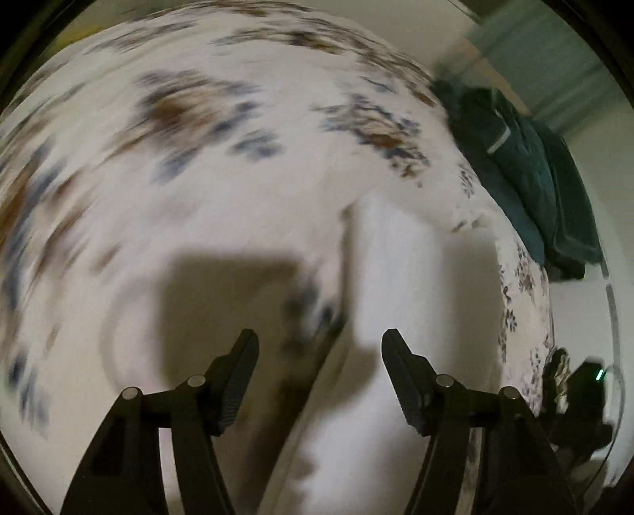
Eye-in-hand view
Work out how far the spot at x=187, y=250 is from the camera's viewpoint. (in meters) A rough figure will do. Format: JSON Answer: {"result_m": 0.16}
What distance is the spot at x=490, y=226 from the camera at, in meters? A rough figure will do. Format: JSON Answer: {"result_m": 0.43}
how far away is the spot at x=277, y=199 from the camera in this shot
(in meters) A rough figure will do. Format: JSON Answer: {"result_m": 0.21}
Depth to the spot at x=409, y=136, please. (in meters) A rough figure will do. Format: JSON Answer: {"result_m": 0.39}
How far is the spot at x=277, y=253 from where the picture was taken, in meters? A rough figure will do. Format: JSON Answer: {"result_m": 0.19}
Which of the spot at x=289, y=368 or the spot at x=371, y=112 is the shorter distance from the camera? Format: JSON Answer: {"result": "spot at x=289, y=368"}
